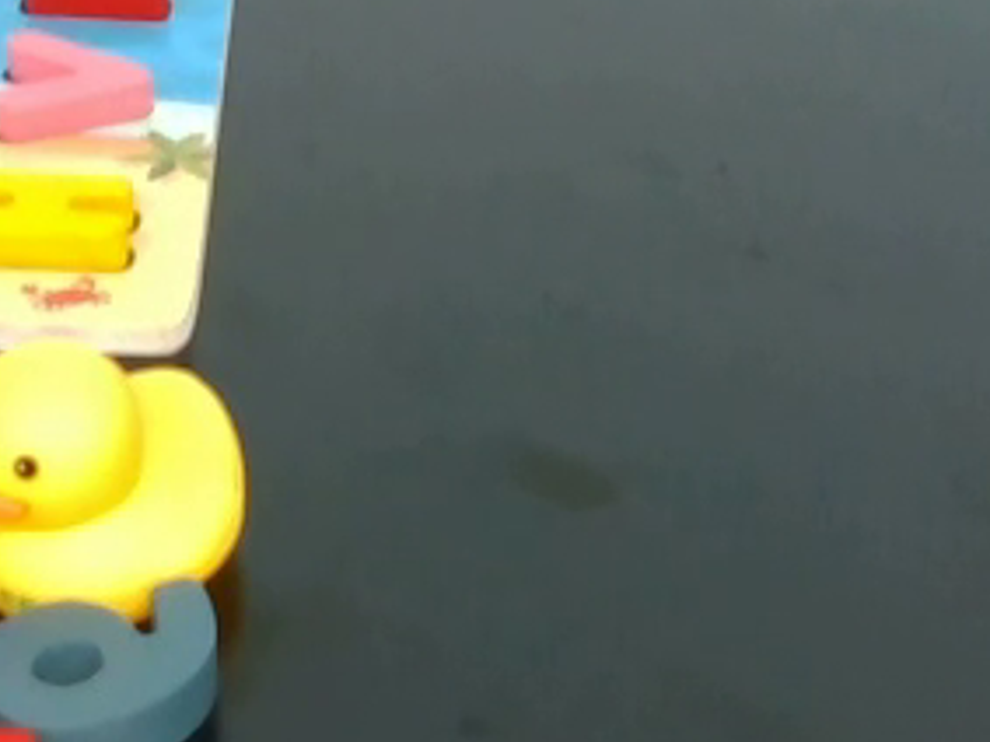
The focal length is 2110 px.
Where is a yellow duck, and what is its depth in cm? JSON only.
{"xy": [96, 474], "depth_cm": 29.7}
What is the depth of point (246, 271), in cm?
38.2
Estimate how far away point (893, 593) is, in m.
0.33
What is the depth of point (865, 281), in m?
0.39
